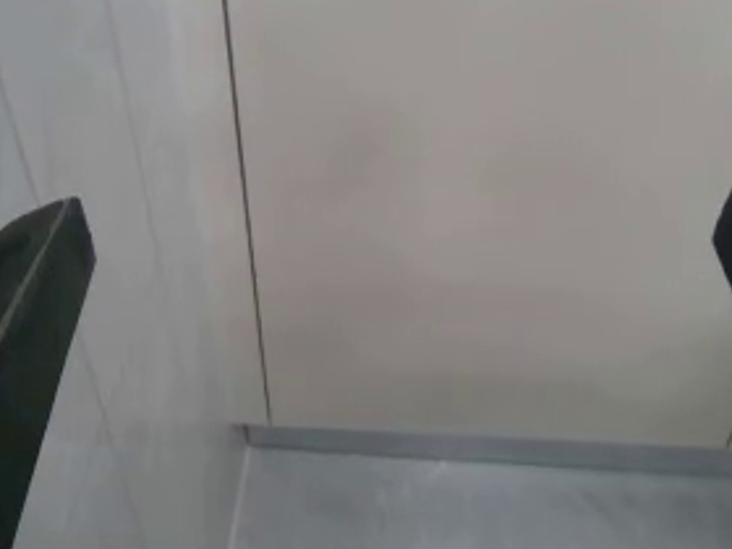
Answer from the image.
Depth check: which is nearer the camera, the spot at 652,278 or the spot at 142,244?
spot at 142,244

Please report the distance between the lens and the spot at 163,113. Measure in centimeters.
48.6

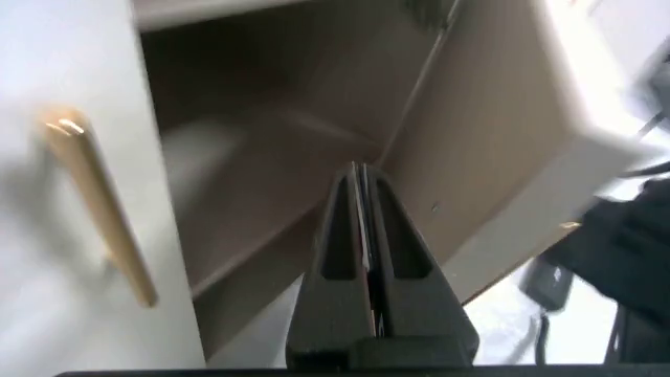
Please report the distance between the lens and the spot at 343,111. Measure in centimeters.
54.3

